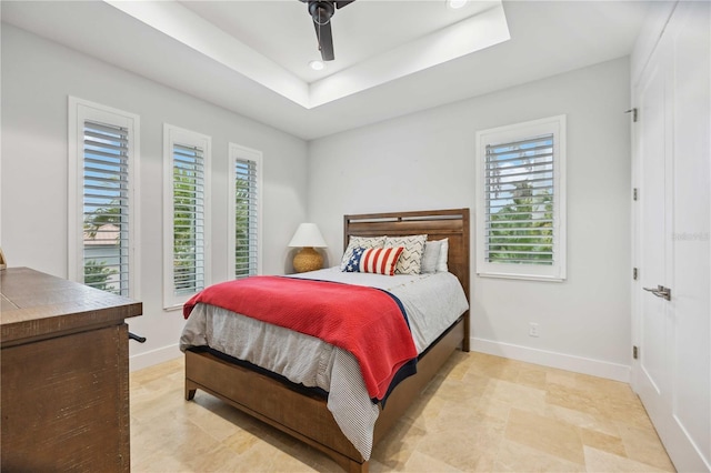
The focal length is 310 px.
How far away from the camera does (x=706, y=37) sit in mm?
1355

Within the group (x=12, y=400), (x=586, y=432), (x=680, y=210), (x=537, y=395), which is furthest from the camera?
(x=537, y=395)

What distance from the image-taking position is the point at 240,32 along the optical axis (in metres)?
2.69

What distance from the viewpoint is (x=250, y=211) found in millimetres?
3850

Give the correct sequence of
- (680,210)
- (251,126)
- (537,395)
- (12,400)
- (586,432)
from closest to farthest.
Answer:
(12,400) → (680,210) → (586,432) → (537,395) → (251,126)

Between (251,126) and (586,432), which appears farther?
(251,126)

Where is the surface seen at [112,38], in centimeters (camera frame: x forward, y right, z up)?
(230, -180, 147)

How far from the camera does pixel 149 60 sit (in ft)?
8.44

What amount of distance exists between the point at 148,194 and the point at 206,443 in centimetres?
218

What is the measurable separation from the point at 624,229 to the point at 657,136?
3.10ft

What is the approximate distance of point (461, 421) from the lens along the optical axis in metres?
2.00

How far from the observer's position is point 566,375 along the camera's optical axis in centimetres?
266

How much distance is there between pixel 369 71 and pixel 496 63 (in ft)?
3.82

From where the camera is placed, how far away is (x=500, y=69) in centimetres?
276

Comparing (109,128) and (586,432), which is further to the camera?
(109,128)

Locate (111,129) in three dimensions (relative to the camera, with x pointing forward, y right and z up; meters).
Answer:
(2.66, -2.09, 0.92)

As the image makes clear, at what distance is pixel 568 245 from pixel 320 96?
2.93 m

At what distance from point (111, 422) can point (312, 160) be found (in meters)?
4.30

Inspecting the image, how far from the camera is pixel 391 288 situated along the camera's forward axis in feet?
7.33

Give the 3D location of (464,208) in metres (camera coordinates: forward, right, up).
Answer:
(3.31, 1.17, 0.30)

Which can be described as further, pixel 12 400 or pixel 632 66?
pixel 632 66

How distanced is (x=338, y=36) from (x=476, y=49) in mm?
1180

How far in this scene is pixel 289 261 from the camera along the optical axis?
4.42m
